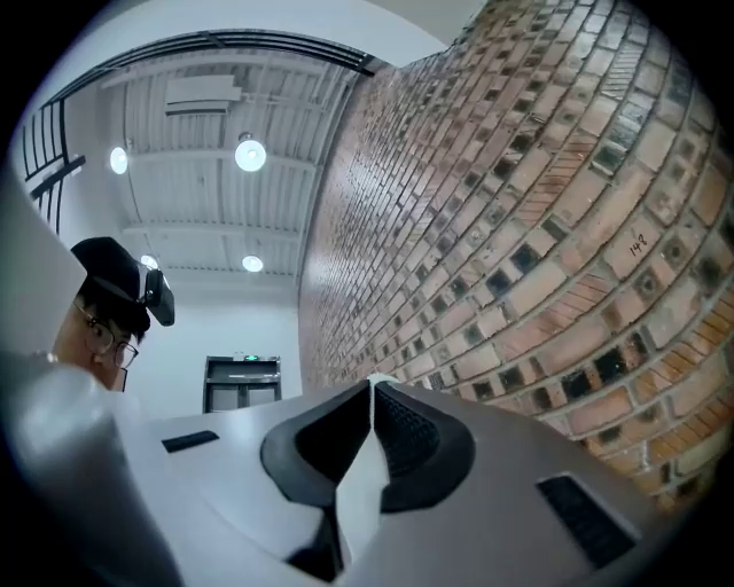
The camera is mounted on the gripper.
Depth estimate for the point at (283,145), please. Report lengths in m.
2.684 m
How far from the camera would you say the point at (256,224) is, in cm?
394.3 cm
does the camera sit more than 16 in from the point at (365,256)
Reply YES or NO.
YES
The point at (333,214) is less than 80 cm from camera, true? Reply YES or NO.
NO
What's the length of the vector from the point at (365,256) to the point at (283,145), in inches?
153.3 in
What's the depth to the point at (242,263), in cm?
472.5 cm
